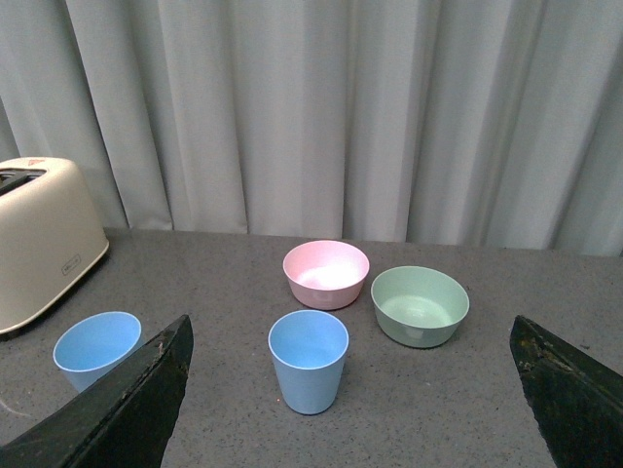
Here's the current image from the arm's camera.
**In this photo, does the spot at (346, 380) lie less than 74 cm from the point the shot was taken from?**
Yes.

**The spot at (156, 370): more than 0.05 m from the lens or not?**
Yes.

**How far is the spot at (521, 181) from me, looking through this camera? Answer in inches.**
Roughly 25.0 in from the viewpoint.

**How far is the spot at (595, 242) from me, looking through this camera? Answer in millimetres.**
About 652 mm from the camera.

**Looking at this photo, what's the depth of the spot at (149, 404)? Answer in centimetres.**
The camera is 7.8 cm from the spot at (149, 404).

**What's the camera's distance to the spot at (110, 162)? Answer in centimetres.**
Maybe 63.1 cm.

